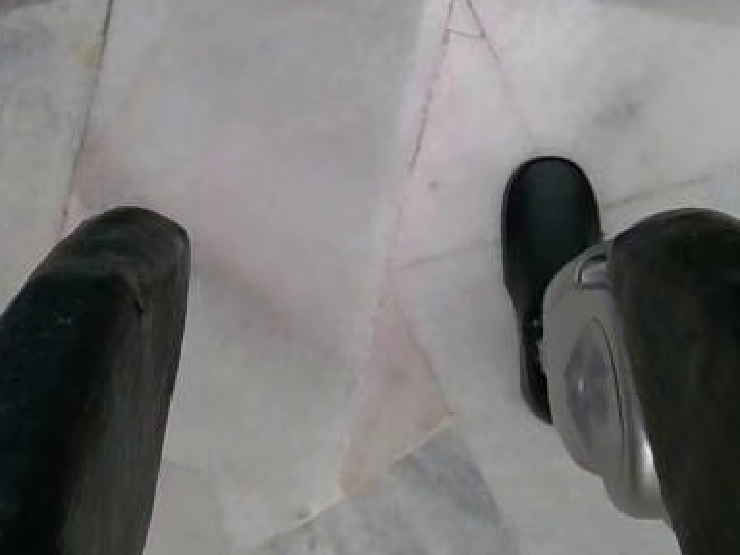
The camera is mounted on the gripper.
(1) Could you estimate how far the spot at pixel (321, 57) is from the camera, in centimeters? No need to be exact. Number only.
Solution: 63
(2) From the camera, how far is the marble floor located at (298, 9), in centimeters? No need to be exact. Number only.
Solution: 63
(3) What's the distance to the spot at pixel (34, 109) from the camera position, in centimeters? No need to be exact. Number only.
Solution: 67
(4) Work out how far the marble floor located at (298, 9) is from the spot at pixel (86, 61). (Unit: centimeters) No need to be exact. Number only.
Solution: 18
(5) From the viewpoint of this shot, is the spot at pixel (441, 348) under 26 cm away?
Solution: no
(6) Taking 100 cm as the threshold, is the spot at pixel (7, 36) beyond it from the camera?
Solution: no
